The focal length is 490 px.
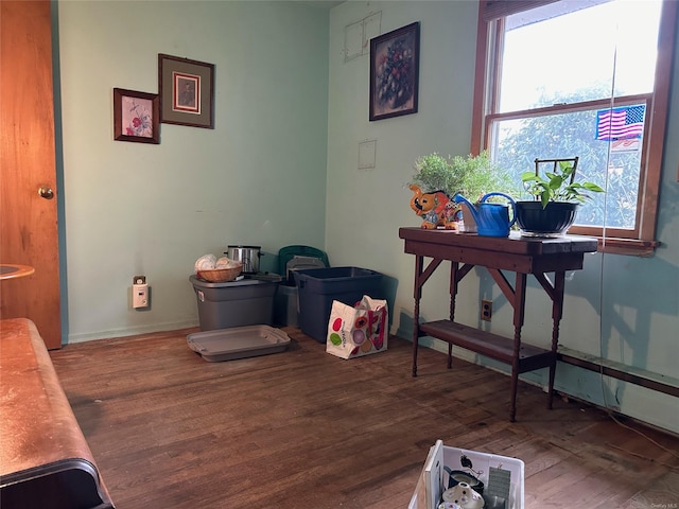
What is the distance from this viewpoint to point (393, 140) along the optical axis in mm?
3410

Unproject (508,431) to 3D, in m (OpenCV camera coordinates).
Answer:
(0.72, 0.75, 2.07)

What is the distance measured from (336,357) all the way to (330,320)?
9.4 inches

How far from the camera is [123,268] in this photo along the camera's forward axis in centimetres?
326

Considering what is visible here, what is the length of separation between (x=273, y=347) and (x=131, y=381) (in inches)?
32.0

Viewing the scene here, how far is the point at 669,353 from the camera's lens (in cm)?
207

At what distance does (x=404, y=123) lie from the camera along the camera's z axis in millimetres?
3316

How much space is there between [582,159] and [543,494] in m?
1.54

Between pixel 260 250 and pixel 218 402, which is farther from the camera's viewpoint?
pixel 260 250

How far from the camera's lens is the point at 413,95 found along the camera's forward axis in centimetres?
322

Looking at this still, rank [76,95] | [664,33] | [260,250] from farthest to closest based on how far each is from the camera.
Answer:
[260,250]
[76,95]
[664,33]

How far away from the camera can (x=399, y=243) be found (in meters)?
3.39

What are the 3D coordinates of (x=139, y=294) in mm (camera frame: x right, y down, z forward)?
(-1346, 268, 3291)

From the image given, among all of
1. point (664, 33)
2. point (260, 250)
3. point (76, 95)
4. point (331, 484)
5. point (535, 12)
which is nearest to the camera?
point (331, 484)

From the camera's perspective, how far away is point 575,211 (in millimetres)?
2064

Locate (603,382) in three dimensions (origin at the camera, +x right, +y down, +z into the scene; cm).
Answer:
(123, 60, 228)

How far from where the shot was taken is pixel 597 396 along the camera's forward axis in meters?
2.31

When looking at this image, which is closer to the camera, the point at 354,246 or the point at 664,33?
the point at 664,33

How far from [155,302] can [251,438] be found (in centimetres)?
175

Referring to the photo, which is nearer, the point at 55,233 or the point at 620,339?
the point at 620,339

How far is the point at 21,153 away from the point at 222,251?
1390mm

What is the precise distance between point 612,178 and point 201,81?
2648mm

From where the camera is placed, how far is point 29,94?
2736 millimetres
